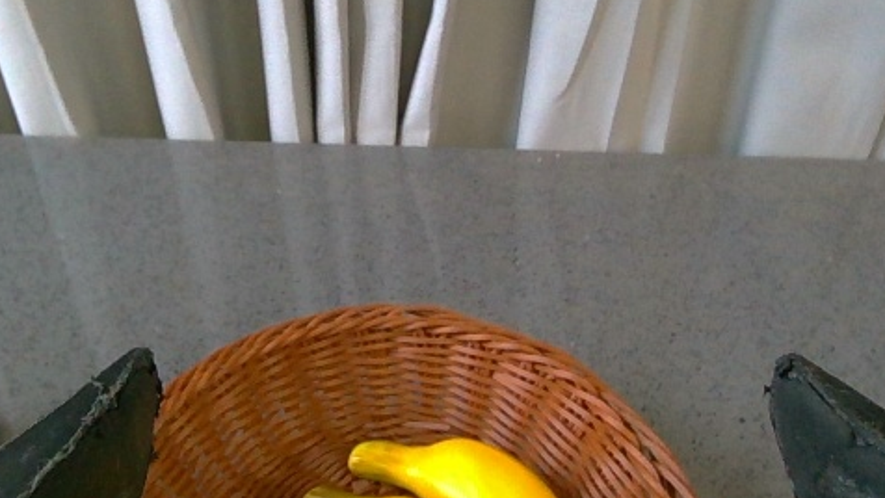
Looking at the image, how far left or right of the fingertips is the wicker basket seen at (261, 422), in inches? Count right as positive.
-2.9

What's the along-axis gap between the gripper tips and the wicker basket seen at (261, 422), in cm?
16.7

